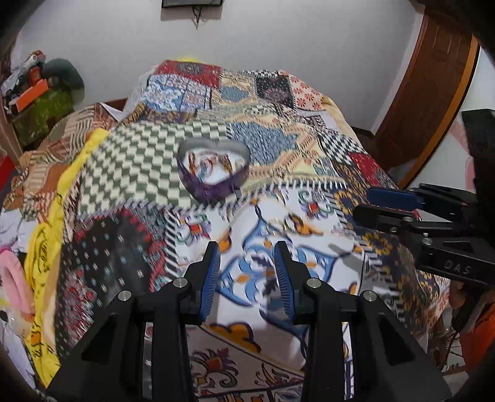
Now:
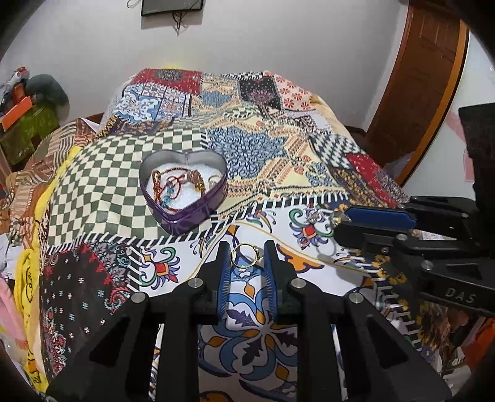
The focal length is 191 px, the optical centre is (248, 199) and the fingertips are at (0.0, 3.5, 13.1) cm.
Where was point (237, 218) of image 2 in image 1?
[258, 193]
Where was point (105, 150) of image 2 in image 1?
[140, 133]
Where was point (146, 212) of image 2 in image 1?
[180, 186]
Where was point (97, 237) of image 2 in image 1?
[138, 203]
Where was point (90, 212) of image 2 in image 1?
[129, 184]
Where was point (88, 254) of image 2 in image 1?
[129, 217]
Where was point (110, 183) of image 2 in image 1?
[147, 161]
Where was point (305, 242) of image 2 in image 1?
[310, 215]
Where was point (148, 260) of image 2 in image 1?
[184, 223]
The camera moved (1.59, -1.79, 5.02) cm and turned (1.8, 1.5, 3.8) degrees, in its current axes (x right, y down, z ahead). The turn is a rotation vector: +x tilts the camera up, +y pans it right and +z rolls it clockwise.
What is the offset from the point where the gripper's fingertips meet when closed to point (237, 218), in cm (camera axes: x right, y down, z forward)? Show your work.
Match in image 1: (258, 193)
Lens distortion: small
Corrected for the turn = (258, 193) rotated by (-1.8, -1.5, -3.8) degrees = (253, 199)
Shift in y = 199 - 218 = -19 px
Pixels from centre = 199 - 199 = 0 px
Depth = (focal length * move down - pixels from centre * move ahead) / shift = (191 * (-1.79) - 0 * 5.02) / (-19) = (-341.89 - 0) / (-19) = -341.89 / (-19) = 18.0 cm
Right of the camera = (x - centre x) * depth / focal length = (237 - 248) * 18.0 / 191 = -1.0 cm
Down from the camera = (y - centre y) * depth / focal length = (218 - 199) * 18.0 / 191 = 1.8 cm
Offset = (right, down, depth) - fingertips = (-1.0, 1.8, 18.0) - (0.0, 3.5, 13.1) = (-1.0, -1.7, 4.9) cm
Between the fingers? no
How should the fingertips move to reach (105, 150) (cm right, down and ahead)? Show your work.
Match in image 1: (140, 133)
Lens distortion: too large to triangulate
Depth ≈ 21.6 cm
Right of the camera ≈ -20.9 cm
Down from the camera ≈ -7.2 cm
Offset = (right, down, depth) - fingertips = (-20.9, -7.2, 21.6) - (0.0, 3.5, 13.1) = (-20.9, -10.7, 8.5) cm
Between the fingers? no
